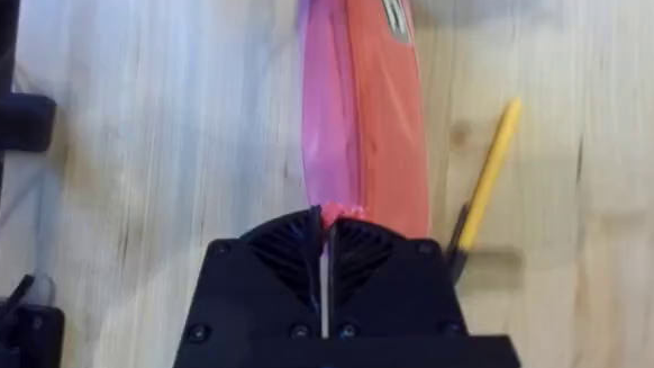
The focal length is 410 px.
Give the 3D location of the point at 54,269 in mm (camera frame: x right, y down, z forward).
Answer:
(-221, 69, 330)

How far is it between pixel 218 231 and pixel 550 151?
25.2cm

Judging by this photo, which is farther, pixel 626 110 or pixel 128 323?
pixel 128 323

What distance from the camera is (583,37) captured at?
29.8cm

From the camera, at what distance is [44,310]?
0.320 metres

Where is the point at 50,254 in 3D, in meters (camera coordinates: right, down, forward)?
(-0.226, 0.058, 0.331)

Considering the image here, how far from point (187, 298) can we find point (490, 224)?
0.235 m

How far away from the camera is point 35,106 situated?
0.328m

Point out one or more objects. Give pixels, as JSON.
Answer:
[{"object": "bag", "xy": [362, 113]}]

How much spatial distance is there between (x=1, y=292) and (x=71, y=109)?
6.32 inches

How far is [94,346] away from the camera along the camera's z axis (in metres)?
0.322

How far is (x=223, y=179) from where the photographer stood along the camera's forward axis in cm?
32.0

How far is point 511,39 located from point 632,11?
8.4 cm

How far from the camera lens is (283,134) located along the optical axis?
1.040 ft

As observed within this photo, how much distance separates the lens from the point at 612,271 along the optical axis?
0.948 feet

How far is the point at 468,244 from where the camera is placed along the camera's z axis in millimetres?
291

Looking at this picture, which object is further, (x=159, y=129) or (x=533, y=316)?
(x=159, y=129)

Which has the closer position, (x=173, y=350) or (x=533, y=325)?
(x=533, y=325)
